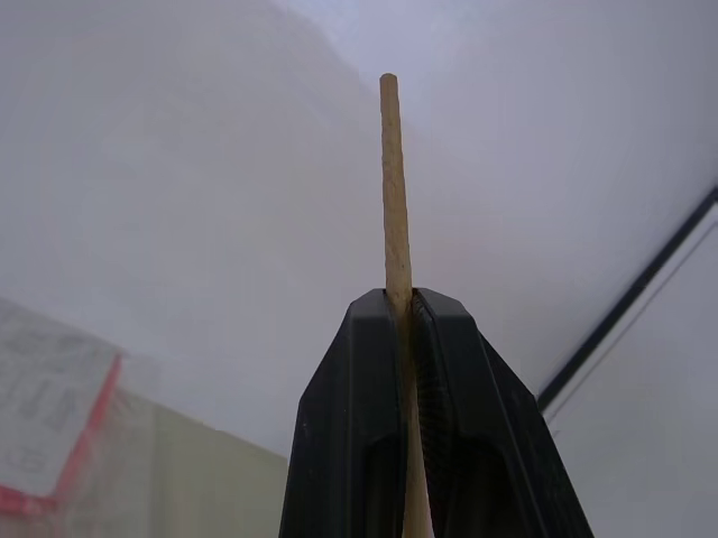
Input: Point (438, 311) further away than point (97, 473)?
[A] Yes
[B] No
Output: B
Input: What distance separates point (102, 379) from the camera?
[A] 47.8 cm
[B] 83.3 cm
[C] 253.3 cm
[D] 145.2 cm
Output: A
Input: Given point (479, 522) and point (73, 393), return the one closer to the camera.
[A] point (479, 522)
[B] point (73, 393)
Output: A
